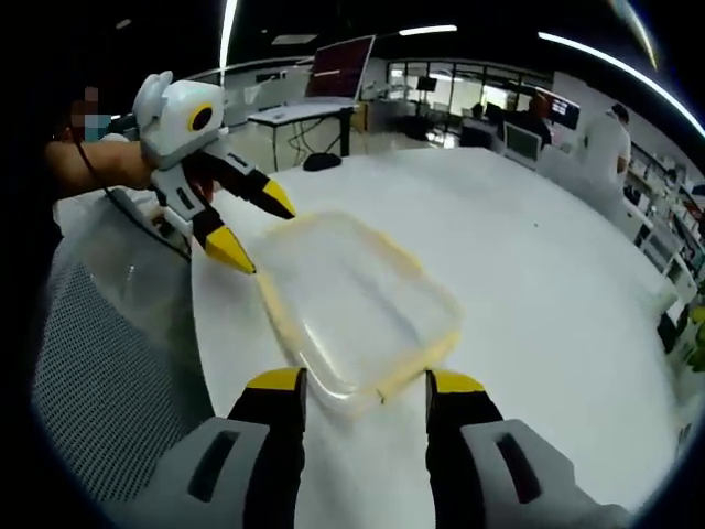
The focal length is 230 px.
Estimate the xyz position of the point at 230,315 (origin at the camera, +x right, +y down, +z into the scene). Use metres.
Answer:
(-0.141, 0.052, 0.220)

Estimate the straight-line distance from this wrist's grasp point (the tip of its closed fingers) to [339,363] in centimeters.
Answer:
5.4

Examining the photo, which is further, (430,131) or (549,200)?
(430,131)

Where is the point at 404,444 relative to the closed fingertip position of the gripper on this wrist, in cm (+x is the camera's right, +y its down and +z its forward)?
(2.1, 7.9, 1.0)

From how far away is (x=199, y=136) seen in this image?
0.14 m

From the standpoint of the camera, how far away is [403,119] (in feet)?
14.20

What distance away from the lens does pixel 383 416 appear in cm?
15.6

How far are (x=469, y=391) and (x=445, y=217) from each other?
339 millimetres

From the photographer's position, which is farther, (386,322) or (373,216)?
(373,216)

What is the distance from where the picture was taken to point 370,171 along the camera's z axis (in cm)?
52.6

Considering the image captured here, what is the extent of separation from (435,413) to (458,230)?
0.32 meters

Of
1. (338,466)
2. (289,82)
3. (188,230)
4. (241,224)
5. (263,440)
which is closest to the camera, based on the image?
(263,440)

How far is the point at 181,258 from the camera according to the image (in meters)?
0.27

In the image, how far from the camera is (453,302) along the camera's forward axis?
0.778 ft

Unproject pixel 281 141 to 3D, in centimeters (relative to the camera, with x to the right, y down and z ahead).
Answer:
(-34.4, -53.9, 85.2)

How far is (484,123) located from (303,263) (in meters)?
4.78

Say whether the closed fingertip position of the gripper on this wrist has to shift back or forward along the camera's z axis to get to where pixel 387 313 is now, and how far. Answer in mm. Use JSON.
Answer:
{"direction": "forward", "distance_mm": 80}

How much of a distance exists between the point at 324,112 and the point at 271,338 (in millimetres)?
573

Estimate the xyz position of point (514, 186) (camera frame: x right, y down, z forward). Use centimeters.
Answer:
(44.5, -23.6, 54.5)

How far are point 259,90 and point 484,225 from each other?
5.94m

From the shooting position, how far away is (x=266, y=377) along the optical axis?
0.09 meters

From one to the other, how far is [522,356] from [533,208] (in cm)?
43.6

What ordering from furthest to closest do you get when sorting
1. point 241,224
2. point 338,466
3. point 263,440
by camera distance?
point 241,224 → point 338,466 → point 263,440

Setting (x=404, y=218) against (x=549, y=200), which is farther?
(x=549, y=200)

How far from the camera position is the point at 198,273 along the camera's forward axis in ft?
0.87

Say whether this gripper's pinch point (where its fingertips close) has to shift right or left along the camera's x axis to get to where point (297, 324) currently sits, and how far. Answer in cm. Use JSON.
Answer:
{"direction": "left", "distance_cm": 6.7}

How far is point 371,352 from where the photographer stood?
0.586ft
